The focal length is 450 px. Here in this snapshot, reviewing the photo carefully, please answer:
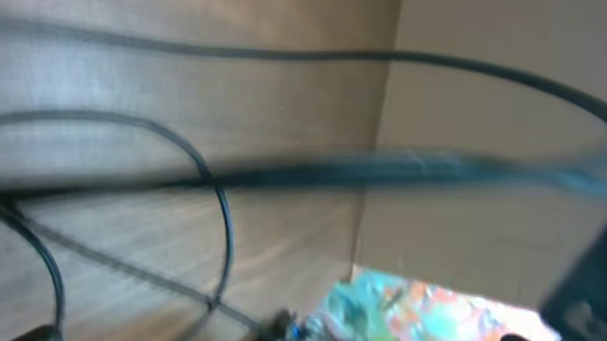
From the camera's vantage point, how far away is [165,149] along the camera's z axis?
0.302m

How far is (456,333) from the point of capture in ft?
7.483

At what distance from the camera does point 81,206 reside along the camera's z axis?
9.56 inches

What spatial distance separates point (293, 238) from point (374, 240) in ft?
1.371

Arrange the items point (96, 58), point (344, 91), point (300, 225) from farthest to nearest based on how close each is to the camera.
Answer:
point (344, 91) > point (300, 225) > point (96, 58)

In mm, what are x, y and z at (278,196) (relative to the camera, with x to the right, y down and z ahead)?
(-29, 30, 510)

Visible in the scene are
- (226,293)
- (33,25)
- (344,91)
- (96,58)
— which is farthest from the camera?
(344,91)

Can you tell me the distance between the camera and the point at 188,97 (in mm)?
316

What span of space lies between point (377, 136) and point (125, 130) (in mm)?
720

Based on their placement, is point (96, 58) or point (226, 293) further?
point (226, 293)

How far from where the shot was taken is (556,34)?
2.623 ft

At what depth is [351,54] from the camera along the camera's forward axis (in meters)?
0.654

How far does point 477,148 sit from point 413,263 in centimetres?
26.8

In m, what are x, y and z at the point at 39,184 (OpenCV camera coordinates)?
(-0.132, 0.007, 0.215)

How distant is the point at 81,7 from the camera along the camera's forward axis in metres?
0.221

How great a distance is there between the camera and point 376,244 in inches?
37.90

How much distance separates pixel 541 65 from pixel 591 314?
0.743 meters

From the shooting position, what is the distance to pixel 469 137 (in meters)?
0.870

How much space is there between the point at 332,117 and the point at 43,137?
17.98 inches

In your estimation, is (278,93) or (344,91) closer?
(278,93)

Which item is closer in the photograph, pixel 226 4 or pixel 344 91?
pixel 226 4

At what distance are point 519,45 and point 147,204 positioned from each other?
2.504 ft

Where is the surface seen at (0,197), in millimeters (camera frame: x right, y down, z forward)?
(-140, 13, 198)
